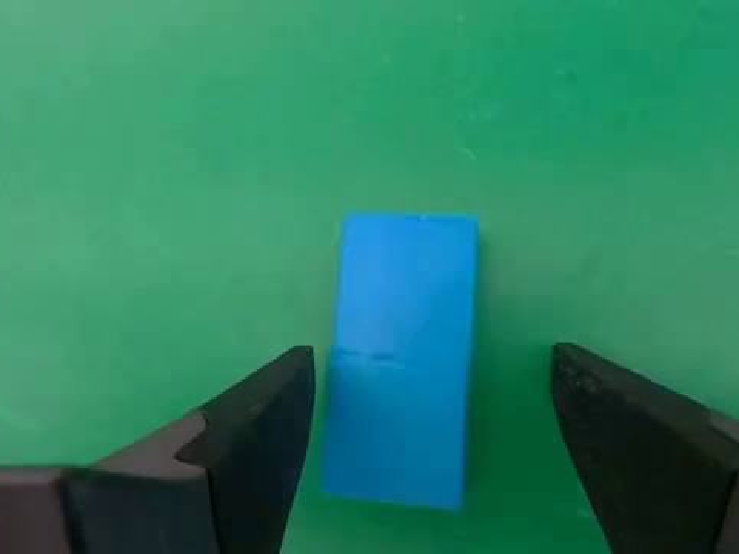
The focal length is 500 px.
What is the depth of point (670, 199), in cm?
10.9
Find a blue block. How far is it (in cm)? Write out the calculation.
Position in the image: (401, 357)
Endpoints: (391, 502), (409, 215)
Span in the image = sqrt((409 - 391)^2 + (502 - 215)^2) = 288 px
Real span: about 5.9 cm
Distance = focal length * real span / span in the image = 500 * 5.9 / 288 = 10.2 cm
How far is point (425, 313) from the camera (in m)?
0.104
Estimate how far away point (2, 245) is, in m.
0.146
